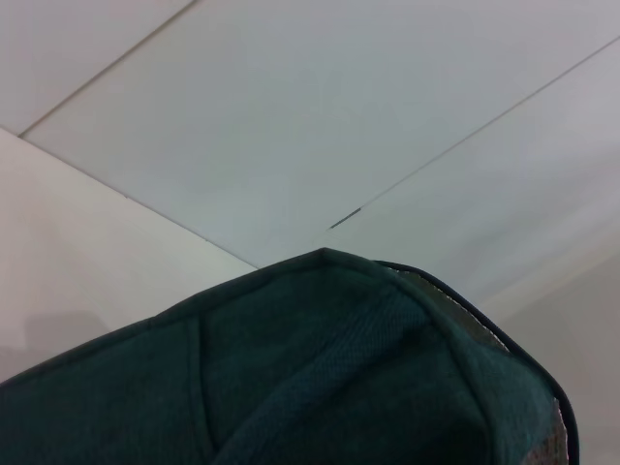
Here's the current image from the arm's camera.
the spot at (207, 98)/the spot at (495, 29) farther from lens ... the spot at (495, 29)
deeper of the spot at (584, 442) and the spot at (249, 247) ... the spot at (584, 442)
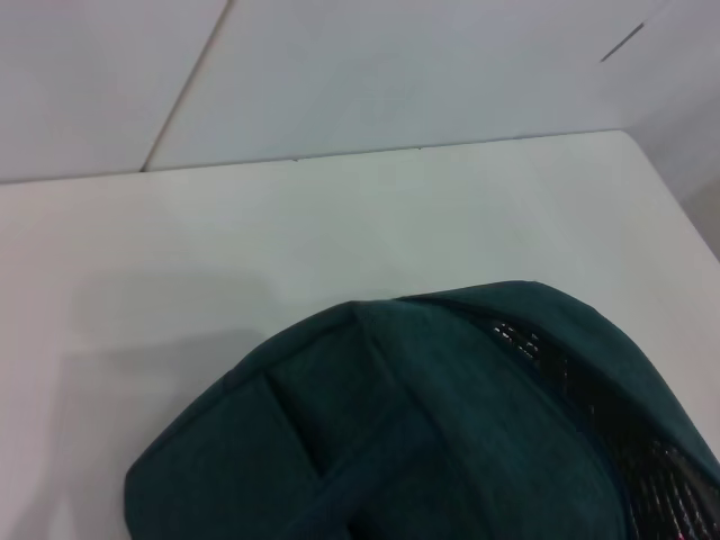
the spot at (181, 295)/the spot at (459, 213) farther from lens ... the spot at (459, 213)
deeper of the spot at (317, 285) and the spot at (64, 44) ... the spot at (317, 285)
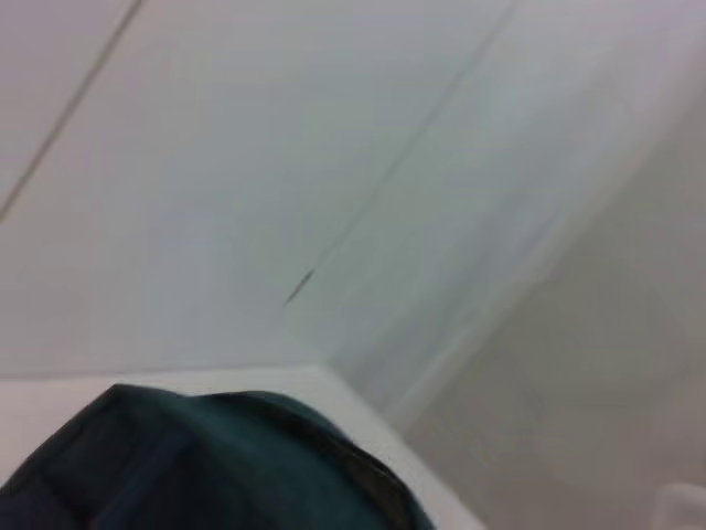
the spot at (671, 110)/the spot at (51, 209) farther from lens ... the spot at (671, 110)
